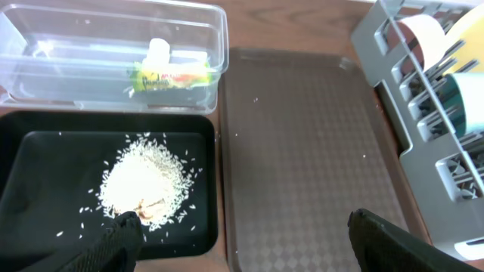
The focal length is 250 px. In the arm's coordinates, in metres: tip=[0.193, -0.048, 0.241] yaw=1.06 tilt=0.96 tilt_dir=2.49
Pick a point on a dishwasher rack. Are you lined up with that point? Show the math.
Dishwasher rack: pixel (441, 157)
Where the gripper would land if it went straight down: (202, 252)
Error right in the picture: about 0.342 m
Error up in the picture: about 0.134 m
Picture right, in the arm's axes = (cos(yaw), sin(yaw)) = (cos(1.06), sin(1.06)) = (0.489, 0.872)
Picture up, in the arm's axes = (-sin(yaw), cos(yaw)) = (-0.872, 0.489)
Move = error right * picture right + error up * picture up = 0.342 * (0.489, 0.872) + 0.134 * (-0.872, 0.489) = (0.050, 0.364) m
Target = tip + move = (0.193, -0.048) + (0.050, 0.364) = (0.243, 0.316) m
Distance to move = sqrt(0.050^2 + 0.364^2) = 0.367 m
Lined up (within 0.02 m)? 0.367 >= 0.02, so no
